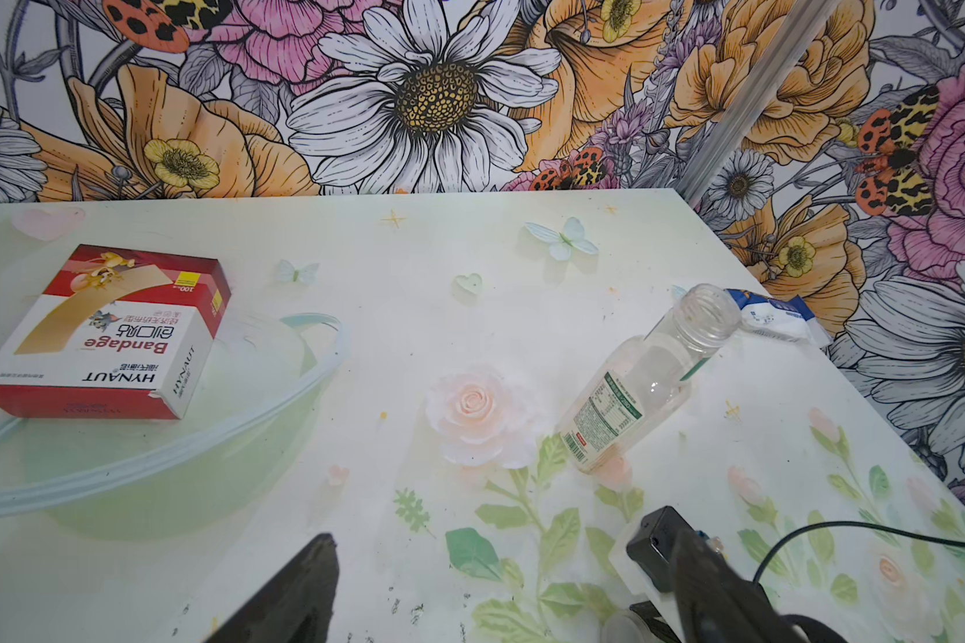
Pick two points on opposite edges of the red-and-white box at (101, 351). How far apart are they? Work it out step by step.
Real span: about 13.8 cm
Opposite edges: (94, 417), (113, 248)
Span in the image = sqrt((113 - 94)^2 + (417 - 248)^2) = 170 px
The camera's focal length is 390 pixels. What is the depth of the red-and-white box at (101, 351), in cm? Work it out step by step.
Distance from the camera = focal length * real span / span in the image = 390 * 13.8 / 170 = 31.7 cm
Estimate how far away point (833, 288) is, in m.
0.649
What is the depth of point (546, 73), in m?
0.518
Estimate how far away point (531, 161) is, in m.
0.619
